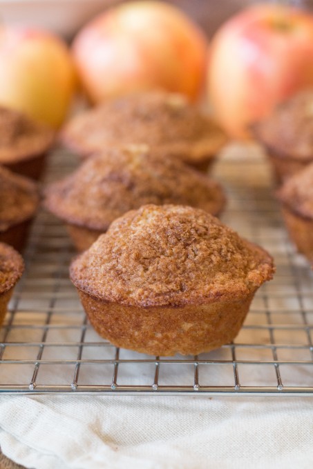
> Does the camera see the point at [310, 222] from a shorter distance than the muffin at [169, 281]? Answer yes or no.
no
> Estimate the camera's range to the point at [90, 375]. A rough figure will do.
I'd say 389 millimetres.
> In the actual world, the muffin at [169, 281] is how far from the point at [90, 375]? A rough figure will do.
58 millimetres
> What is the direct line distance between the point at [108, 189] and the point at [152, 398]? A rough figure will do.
Around 116 millimetres, point to point.
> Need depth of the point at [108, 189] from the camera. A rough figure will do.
It's roughly 448 millimetres from the lens.
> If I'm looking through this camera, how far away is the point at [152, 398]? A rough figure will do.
378 millimetres from the camera.
